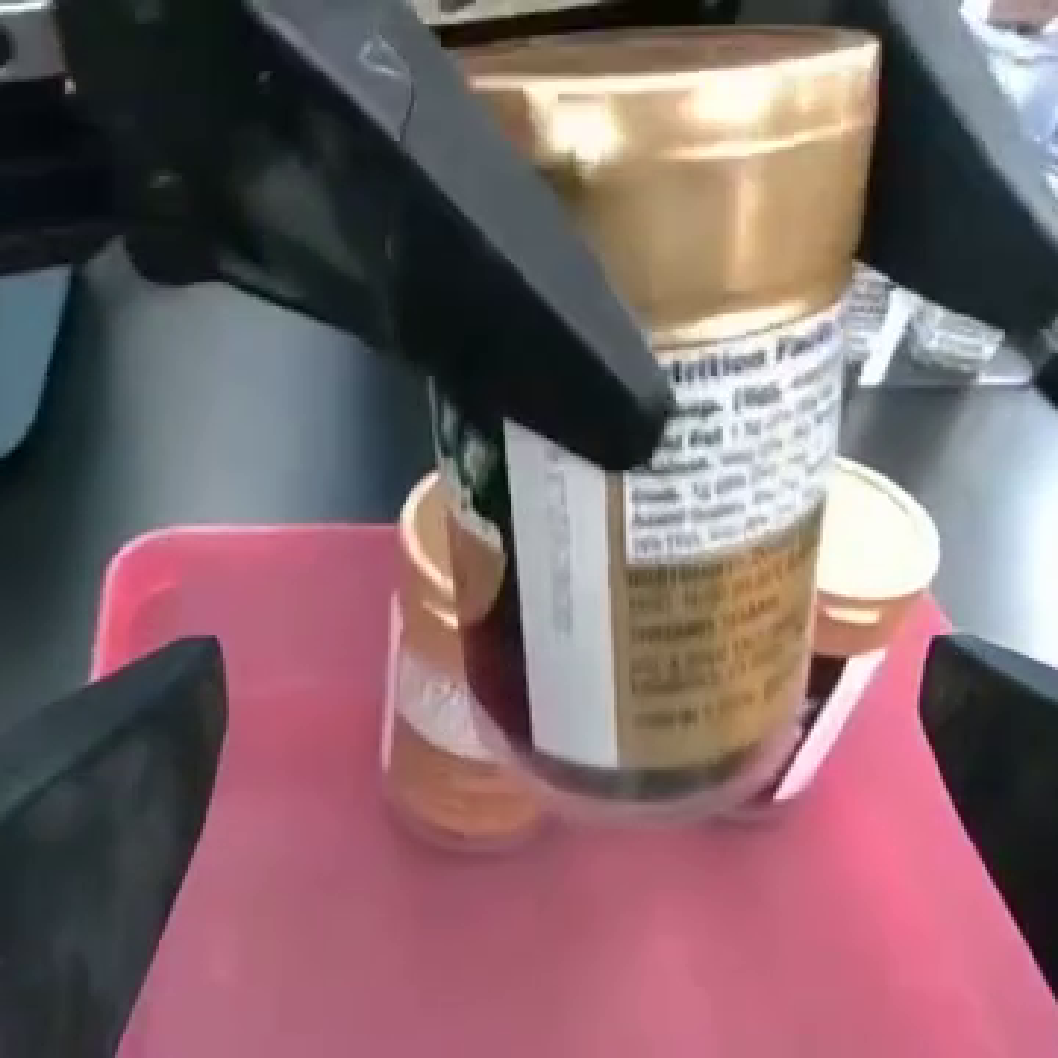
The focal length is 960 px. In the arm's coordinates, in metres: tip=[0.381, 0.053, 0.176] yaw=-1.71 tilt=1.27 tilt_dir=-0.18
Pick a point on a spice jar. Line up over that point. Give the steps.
Spice jar: at (703, 383)
Where the gripper would land: (601, 683)
Offset right in the picture ≈ 0.005 m
Offset up in the picture ≈ 0.013 m
Picture right, in the arm's axes = (cos(yaw), sin(yaw)) = (cos(-1.71), sin(-1.71)) = (-0.139, -0.990)
Picture up, in the arm's axes = (-sin(yaw), cos(yaw)) = (0.990, -0.139)
Move = offset right × picture right + offset up × picture up = 0.005 × (-0.139, -0.990) + 0.013 × (0.990, -0.139) = (0.012, -0.007) m
New position = tip + move = (0.381, 0.053) + (0.012, -0.007) = (0.393, 0.046) m
Distance to move = √(0.012² + (-0.007)²) = 0.014 m
Already lined up (within 0.02 m)? 0.014 < 0.02, so yes
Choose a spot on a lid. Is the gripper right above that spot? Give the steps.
Lid: at (721, 183)
Where the gripper would land: (601, 683)
Offset right in the picture ≈ 0.003 m
Offset up in the picture ≈ 0.017 m
Picture right, in the arm's axes = (cos(yaw), sin(yaw)) = (cos(-1.71), sin(-1.71)) = (-0.139, -0.990)
Picture up, in the arm's axes = (-sin(yaw), cos(yaw)) = (0.990, -0.139)
Move = offset right × picture right + offset up × picture up = 0.003 × (-0.139, -0.990) + 0.017 × (0.990, -0.139) = (0.016, -0.005) m
New position = tip + move = (0.381, 0.053) + (0.016, -0.005) = (0.397, 0.048) m
Distance to move = √(0.016² + (-0.005)²) = 0.017 m
Lined up (within 0.02 m)? 0.017 < 0.02, so yes
